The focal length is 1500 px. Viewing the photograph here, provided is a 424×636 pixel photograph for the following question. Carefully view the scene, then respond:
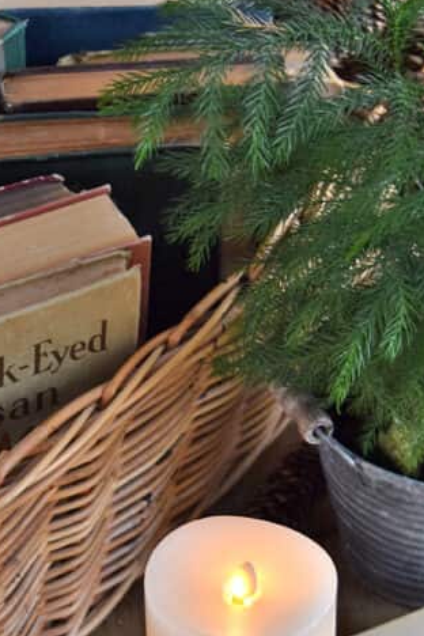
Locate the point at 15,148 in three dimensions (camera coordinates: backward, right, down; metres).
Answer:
(-0.93, -0.12, -0.10)

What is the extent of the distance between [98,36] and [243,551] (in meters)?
0.48

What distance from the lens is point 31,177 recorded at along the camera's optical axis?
916 millimetres

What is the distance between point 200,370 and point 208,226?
84mm

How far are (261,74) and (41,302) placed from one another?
0.56 feet

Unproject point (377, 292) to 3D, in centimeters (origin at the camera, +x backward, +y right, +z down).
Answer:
(-73, 8, -1)

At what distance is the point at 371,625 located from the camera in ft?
3.02

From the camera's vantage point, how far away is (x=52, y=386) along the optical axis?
83cm

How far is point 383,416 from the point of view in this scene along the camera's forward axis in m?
0.81

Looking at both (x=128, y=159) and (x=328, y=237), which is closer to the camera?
(x=328, y=237)

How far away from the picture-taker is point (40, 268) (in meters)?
0.80

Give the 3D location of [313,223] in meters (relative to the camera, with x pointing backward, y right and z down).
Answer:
(-0.78, 0.05, -0.05)

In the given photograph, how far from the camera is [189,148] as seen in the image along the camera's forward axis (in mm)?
905

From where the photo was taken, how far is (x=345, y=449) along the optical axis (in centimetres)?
85

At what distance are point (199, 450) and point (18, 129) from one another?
230 mm

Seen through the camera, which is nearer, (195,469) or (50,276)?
(50,276)

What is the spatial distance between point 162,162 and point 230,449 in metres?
0.20

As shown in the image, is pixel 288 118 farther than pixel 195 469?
No

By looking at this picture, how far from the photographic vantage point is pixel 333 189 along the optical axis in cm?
79

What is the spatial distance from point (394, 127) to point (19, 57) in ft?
1.15

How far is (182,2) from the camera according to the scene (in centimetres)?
92
